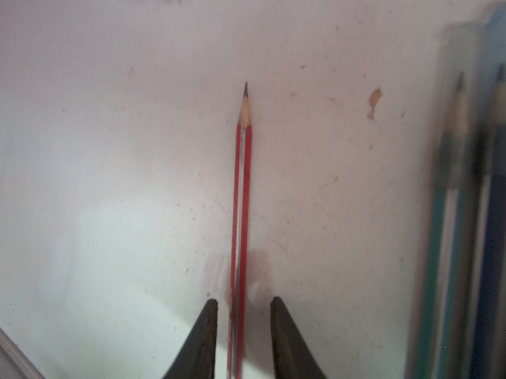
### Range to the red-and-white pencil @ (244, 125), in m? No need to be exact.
~0.10m

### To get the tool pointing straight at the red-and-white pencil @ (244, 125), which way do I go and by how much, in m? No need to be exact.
left 0.00m; up 0.07m

